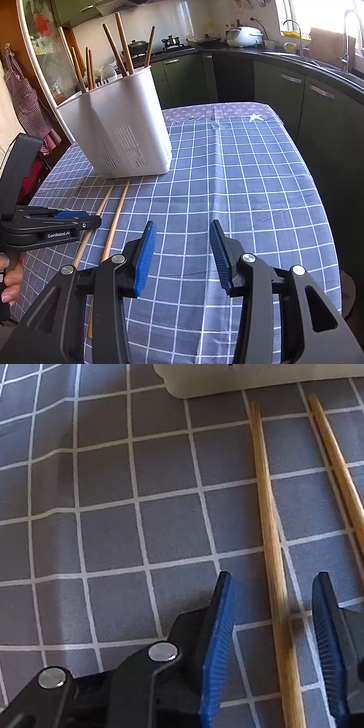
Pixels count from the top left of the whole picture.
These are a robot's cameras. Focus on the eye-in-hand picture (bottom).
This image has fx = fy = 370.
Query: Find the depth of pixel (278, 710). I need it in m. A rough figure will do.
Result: Approx. 0.12 m
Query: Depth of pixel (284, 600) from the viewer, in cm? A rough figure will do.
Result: Approx. 13 cm
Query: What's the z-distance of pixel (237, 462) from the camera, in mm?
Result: Approx. 144 mm
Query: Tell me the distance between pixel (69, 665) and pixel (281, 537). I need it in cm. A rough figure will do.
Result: Approx. 10 cm
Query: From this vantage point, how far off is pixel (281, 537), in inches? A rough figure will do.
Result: Approx. 5 in
